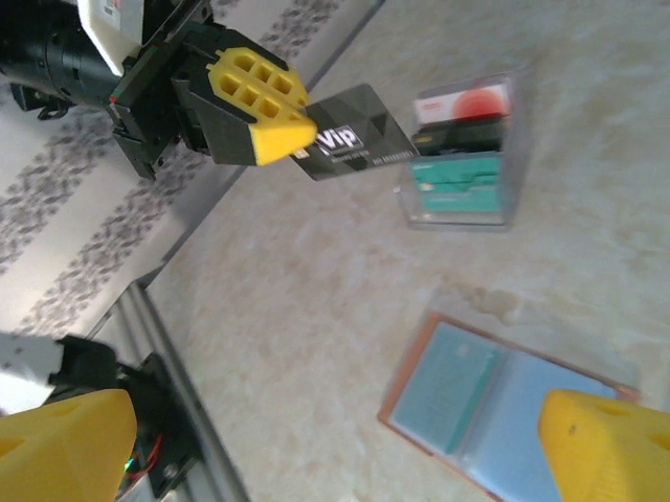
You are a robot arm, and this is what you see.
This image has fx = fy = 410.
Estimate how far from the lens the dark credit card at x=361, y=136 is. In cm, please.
22.5 centimetres

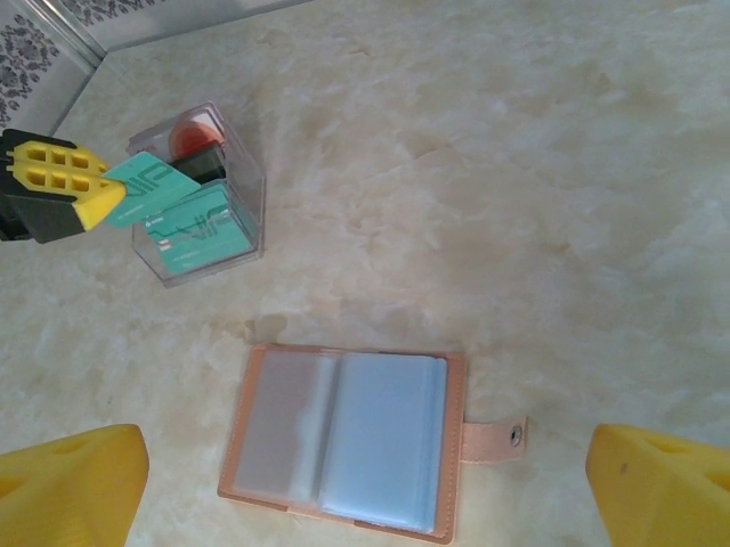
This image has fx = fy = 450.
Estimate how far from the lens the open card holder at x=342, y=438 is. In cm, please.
27.6 centimetres

